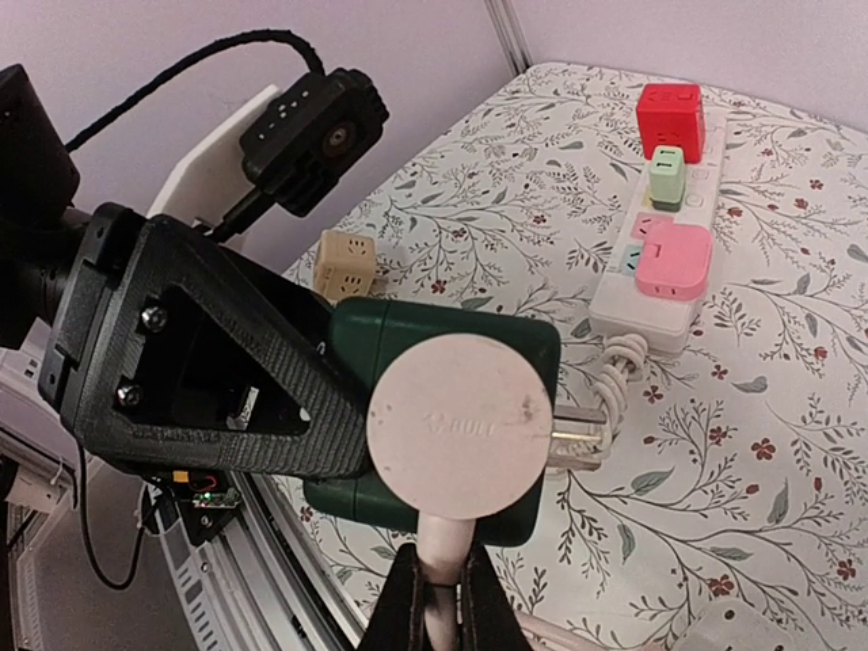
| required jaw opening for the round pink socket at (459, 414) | 4cm |
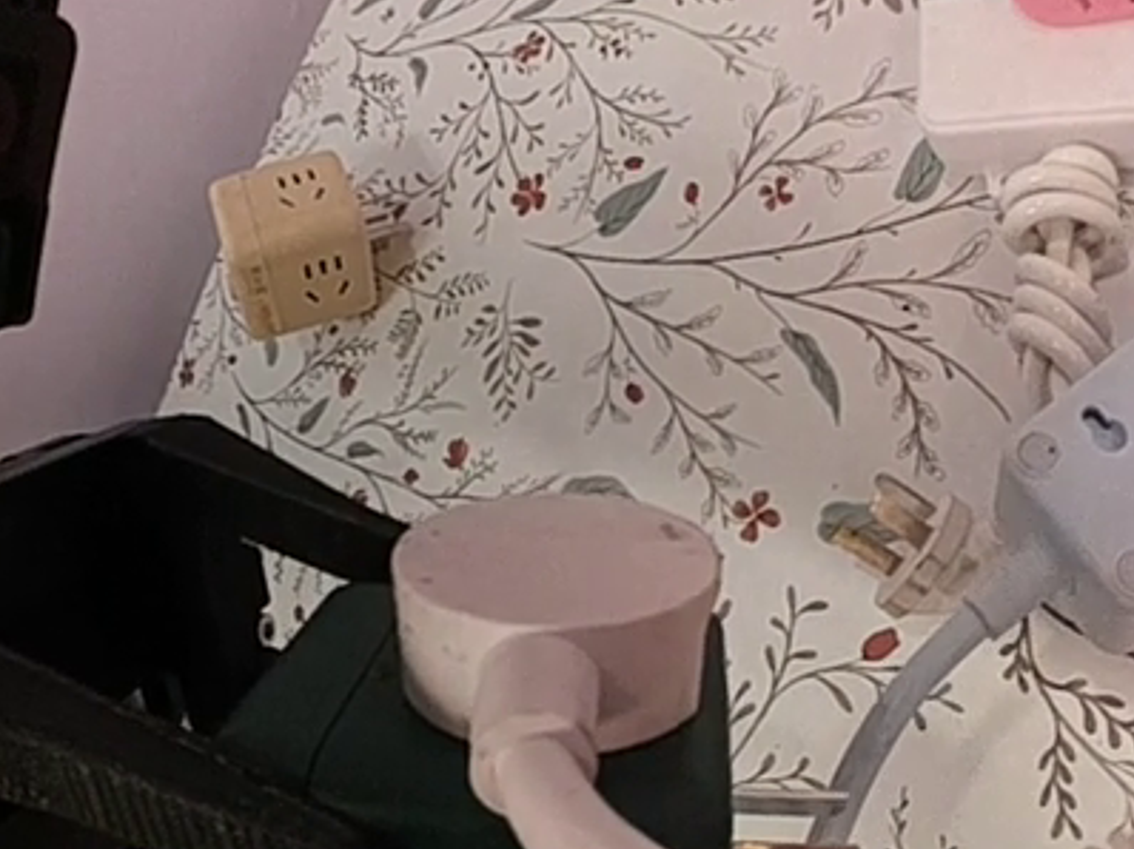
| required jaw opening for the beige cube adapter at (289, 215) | 6cm |
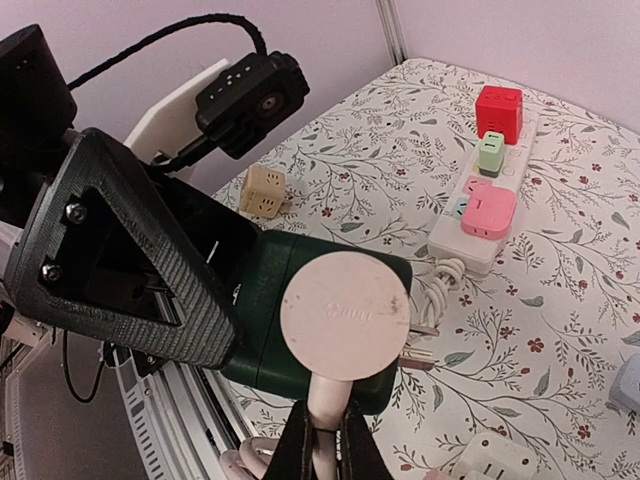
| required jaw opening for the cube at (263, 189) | 6cm |
